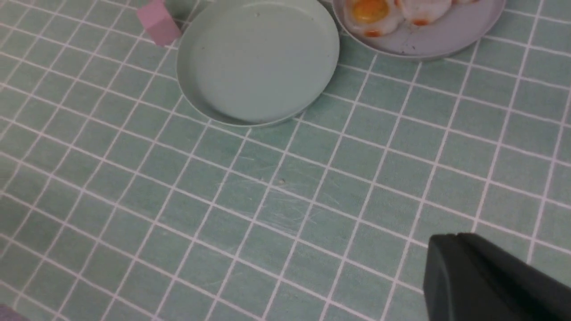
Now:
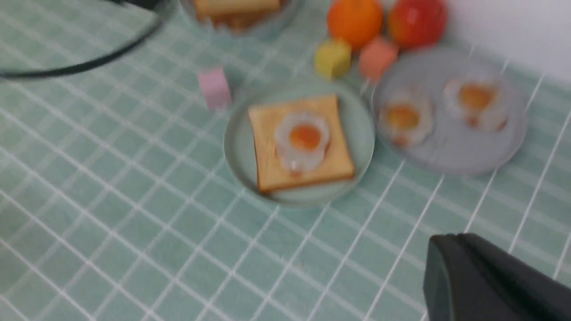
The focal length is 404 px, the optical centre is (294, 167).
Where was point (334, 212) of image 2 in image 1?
[309, 124]
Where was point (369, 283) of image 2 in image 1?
[357, 186]
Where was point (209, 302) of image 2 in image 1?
[194, 237]
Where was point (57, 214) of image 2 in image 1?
[24, 184]
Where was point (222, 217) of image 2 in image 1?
[192, 153]
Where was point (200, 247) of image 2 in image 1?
[174, 186]
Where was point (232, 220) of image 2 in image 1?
[203, 153]
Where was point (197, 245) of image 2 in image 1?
[172, 185]
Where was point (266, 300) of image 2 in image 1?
[252, 224]
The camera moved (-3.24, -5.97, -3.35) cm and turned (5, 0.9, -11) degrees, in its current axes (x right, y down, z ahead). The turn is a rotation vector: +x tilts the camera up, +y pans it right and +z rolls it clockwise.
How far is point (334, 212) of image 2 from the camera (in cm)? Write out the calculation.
In image 1: (309, 124)
Lens distortion: small
With the camera's turn undone = (309, 124) rotated by (-5, -0.9, 11) degrees = (307, 162)
Parallax in y = 162 - 212 = -50 px
Pixels from centre = 162 - 167 = -5 px
Depth = (focal length * move down - pixels from centre * move ahead) / parallax = (404 * (-5.97) - (-5) * (-3.35)) / (-50) = (-2411.88 - 16.75) / (-50) = -2428.63 / (-50) = 48.6 cm
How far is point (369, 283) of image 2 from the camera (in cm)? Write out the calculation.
In image 1: (357, 186)
Lens distortion: small
With the camera's turn undone = (357, 186) rotated by (-5, -0.9, 11) degrees = (343, 232)
Parallax in y = 232 - 283 = -51 px
Pixels from centre = 232 - 167 = 65 px
Depth = (focal length * move down - pixels from centre * move ahead) / parallax = (404 * (-5.97) - 65 * (-3.35)) / (-51) = (-2411.88 - (-217.75)) / (-51) = -2194.13 / (-51) = 43.0 cm
